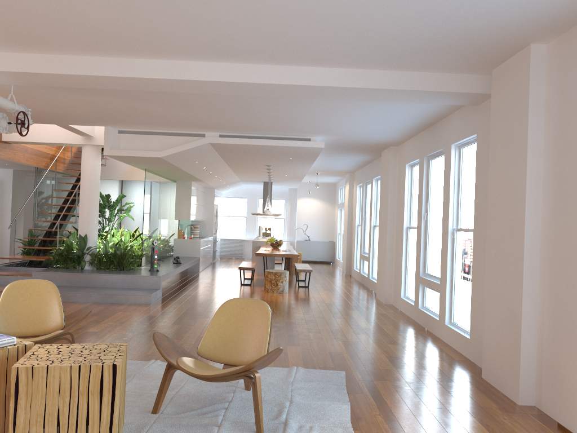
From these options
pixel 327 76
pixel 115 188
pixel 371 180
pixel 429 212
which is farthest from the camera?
pixel 115 188

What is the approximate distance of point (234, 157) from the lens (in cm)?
941

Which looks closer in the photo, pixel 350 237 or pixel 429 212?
pixel 429 212

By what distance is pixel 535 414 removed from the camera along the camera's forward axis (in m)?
3.67

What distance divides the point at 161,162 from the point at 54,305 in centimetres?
433

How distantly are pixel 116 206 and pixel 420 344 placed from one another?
8594 mm

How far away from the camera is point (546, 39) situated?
3774 millimetres

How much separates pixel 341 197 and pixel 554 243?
12.6 meters

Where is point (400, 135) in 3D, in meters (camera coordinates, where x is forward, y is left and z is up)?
(7.48, -1.67, 1.22)

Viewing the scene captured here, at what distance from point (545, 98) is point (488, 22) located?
0.82 m

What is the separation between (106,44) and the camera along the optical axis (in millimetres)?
4278

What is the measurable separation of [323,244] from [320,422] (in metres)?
13.5

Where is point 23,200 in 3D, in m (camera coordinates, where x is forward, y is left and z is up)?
(12.55, 6.65, 0.40)

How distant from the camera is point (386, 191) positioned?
878 centimetres

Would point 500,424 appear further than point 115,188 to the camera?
No

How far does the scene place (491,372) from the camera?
4.35m

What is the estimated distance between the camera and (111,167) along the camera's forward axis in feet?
42.9

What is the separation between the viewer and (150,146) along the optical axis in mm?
7874

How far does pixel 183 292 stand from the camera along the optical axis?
8962mm

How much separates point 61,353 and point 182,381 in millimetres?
1341

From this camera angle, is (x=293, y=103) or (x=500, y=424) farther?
(x=293, y=103)

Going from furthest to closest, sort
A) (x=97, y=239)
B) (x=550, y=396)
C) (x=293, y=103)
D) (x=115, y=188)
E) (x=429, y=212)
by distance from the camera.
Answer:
(x=115, y=188)
(x=97, y=239)
(x=429, y=212)
(x=293, y=103)
(x=550, y=396)

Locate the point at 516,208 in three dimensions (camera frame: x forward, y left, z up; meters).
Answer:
(4.01, -1.83, 0.07)
